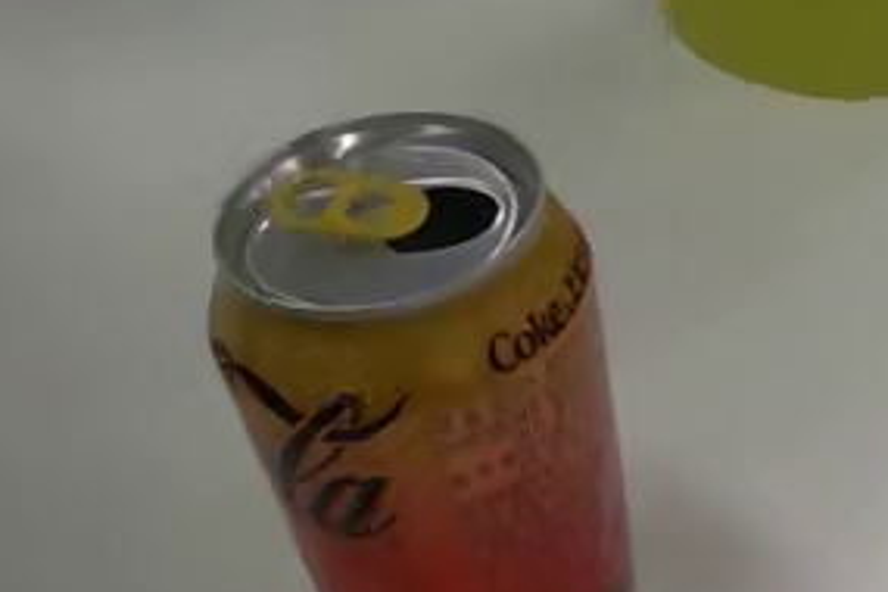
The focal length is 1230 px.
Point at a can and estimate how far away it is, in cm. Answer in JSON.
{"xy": [425, 369], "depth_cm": 18.6}
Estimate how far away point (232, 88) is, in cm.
49.2
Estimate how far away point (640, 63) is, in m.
0.476
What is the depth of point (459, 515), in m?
0.207
